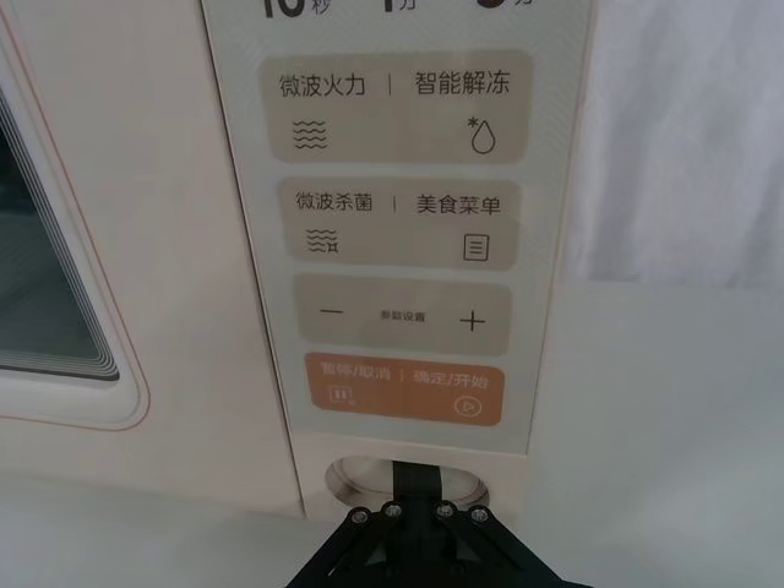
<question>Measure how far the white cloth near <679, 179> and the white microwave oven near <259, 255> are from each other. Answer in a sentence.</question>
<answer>The Euclidean distance from the white cloth near <679, 179> to the white microwave oven near <259, 255> measures 39.0 cm.</answer>
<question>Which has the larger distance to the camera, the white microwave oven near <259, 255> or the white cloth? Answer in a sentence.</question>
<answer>In terms of distance to the camera, between the white microwave oven near <259, 255> and the white cloth the larger belongs to the white cloth.</answer>
